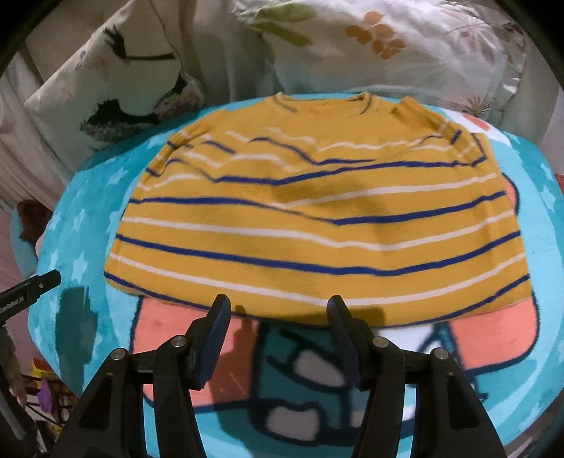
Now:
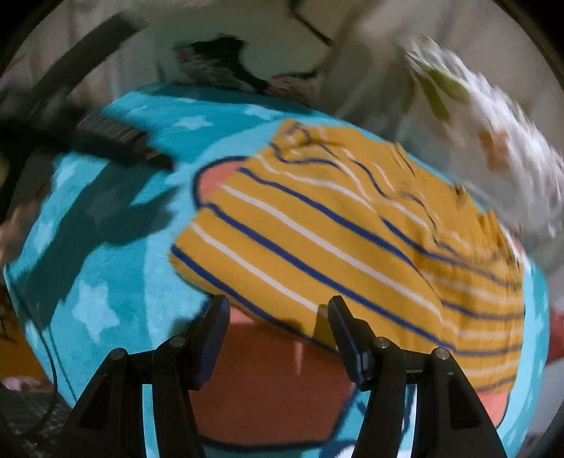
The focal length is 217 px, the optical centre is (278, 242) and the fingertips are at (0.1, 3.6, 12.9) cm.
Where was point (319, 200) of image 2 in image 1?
[167, 194]
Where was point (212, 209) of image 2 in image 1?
[118, 238]
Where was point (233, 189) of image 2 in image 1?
[127, 217]
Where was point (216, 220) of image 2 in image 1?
[120, 244]
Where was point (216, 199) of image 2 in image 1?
[119, 230]
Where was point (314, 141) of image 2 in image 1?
[178, 145]
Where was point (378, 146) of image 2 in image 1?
[249, 109]
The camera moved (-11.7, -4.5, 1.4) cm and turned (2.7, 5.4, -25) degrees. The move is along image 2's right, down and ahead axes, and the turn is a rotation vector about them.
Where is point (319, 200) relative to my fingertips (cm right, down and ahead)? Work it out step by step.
In image 1: (167, 194)
Lens distortion: too large to triangulate
Depth by eye ≈ 15.2 cm
Right of the camera = (x - centre x) * depth / focal length = (319 - 278) * 15.2 / 217 = 2.9 cm
Down from the camera = (y - centre y) * depth / focal length = (200 - 242) * 15.2 / 217 = -2.9 cm
From the fingertips = (right, down, depth) - fingertips = (2.9, -2.9, 15.2) - (0.1, 3.6, 12.9) = (2.8, -6.5, 2.3) cm
Would the fingertips close on that exact spot? no
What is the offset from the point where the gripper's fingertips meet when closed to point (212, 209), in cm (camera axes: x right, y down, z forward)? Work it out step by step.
In image 1: (118, 238)
Lens distortion: too large to triangulate
Depth by eye ≈ 15.1 cm
Right of the camera ≈ -4.8 cm
Down from the camera ≈ -2.4 cm
From the fingertips = (right, down, depth) - fingertips = (-4.8, -2.4, 15.1) - (0.1, 3.6, 12.9) = (-4.9, -6.0, 2.2) cm
Would the fingertips close on that exact spot? no
